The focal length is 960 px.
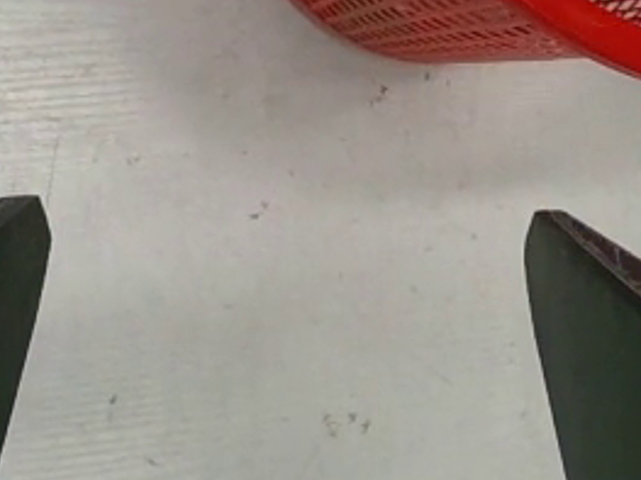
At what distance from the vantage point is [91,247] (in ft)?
1.331

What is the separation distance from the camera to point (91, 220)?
405mm

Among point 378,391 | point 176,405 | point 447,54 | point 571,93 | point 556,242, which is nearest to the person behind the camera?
point 556,242

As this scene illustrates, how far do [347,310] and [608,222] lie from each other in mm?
146

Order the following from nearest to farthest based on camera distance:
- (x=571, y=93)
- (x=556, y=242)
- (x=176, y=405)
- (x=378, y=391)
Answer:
(x=556, y=242)
(x=176, y=405)
(x=378, y=391)
(x=571, y=93)

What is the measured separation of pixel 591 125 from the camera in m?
0.482

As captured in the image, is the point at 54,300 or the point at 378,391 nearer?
the point at 54,300

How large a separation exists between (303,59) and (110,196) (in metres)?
0.106

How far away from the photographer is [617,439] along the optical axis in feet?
0.357

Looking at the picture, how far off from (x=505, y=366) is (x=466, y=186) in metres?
0.088

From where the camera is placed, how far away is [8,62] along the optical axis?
15.40 inches

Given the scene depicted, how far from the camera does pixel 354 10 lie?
0.368 m

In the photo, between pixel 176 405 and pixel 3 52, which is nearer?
pixel 3 52

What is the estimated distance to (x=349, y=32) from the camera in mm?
405

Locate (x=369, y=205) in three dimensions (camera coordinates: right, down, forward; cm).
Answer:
(2.2, -1.6, 44.5)

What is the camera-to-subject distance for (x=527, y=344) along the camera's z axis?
1.554 ft

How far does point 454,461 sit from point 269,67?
20.2 centimetres

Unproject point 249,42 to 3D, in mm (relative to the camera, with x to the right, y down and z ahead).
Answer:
(-32, -89, 424)

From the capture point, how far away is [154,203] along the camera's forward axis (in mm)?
413

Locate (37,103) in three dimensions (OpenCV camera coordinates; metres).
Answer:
(-0.118, -0.057, 0.396)

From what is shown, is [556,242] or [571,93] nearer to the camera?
[556,242]
